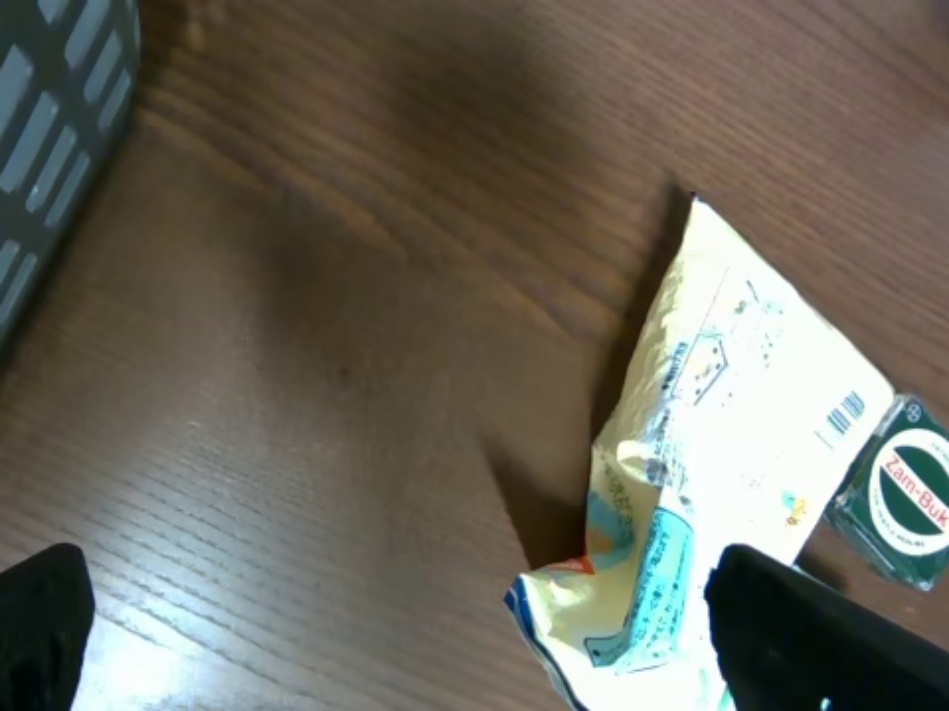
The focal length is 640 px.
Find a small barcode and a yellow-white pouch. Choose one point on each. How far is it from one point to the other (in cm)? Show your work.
Small barcode: pixel (845, 415), depth ≈ 26.3 cm
Yellow-white pouch: pixel (756, 395), depth ≈ 24.8 cm
Difference across the image ≈ 4.7 cm
Depth difference = 26.3 − 24.8 = 1.5 cm
Straight-line distance = √(difference across the image² + depth difference²) = √(4.7² + 1.5²) = 4.9 cm
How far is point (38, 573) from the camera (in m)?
0.084
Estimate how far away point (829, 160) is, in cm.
31.5
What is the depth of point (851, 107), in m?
0.319
